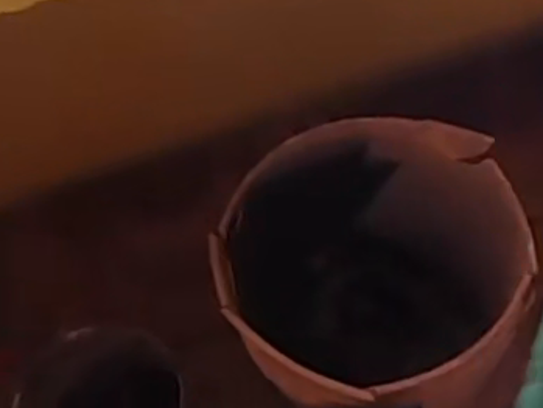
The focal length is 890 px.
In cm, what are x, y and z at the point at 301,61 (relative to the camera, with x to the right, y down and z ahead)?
(4.6, -22.0, 137.9)

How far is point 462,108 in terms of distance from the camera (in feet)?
4.317

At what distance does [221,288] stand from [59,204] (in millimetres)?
602

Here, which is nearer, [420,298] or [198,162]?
[420,298]

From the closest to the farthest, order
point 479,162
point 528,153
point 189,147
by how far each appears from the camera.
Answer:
point 479,162
point 528,153
point 189,147

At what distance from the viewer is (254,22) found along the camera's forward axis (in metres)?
1.312

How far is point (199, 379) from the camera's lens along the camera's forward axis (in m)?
1.081

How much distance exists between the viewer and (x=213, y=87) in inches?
54.52

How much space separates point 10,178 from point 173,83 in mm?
285

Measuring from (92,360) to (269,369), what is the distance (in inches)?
12.38

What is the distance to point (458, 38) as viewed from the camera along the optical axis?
51.94 inches

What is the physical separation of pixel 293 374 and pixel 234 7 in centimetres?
63.2

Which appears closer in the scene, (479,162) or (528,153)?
(479,162)

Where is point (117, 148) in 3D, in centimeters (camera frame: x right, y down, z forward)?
(-23.9, -8.6, 141.3)

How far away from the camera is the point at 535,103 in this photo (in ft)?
4.096

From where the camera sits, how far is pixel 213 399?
1055mm

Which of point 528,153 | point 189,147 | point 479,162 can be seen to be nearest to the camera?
point 479,162

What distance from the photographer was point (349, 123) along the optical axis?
3.098 ft

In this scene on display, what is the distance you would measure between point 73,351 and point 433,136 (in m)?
0.505

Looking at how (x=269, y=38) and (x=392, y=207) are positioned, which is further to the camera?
(x=269, y=38)

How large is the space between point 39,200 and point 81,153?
3.72 inches

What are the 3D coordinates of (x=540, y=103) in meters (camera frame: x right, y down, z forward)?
(0.381, -0.143, 1.240)

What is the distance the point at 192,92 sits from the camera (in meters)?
1.370
